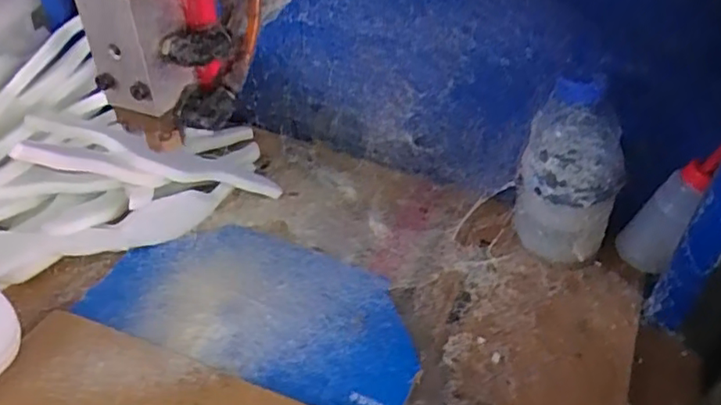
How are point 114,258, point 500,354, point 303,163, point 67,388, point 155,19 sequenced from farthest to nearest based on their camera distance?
1. point 303,163
2. point 114,258
3. point 500,354
4. point 67,388
5. point 155,19

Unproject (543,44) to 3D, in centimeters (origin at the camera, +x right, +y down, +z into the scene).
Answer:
(16.4, -14.2, 54.4)

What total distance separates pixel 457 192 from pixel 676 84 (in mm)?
222

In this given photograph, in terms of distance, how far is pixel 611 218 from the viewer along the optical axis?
0.560 meters

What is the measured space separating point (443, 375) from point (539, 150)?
0.681 ft

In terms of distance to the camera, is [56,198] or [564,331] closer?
[564,331]

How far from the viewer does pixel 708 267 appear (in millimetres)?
482

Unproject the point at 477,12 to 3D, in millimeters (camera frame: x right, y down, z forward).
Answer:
(106, -173, 549)

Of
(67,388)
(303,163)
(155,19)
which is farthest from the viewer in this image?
(303,163)

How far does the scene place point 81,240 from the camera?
538 mm

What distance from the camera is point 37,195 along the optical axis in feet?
1.880

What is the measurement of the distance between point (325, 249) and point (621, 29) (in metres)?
0.323

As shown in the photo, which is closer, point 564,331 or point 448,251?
point 564,331

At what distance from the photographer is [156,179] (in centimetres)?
53.6

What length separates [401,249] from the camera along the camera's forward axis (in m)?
0.585

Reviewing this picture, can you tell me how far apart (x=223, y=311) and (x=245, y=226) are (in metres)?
0.113

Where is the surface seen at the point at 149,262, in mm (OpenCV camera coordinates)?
(-196, 56, 557)

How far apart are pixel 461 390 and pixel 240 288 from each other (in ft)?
0.678

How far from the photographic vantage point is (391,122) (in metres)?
0.647

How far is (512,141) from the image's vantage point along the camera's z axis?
0.584 m

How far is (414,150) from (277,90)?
0.556ft

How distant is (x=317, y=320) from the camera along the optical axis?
1.665 feet
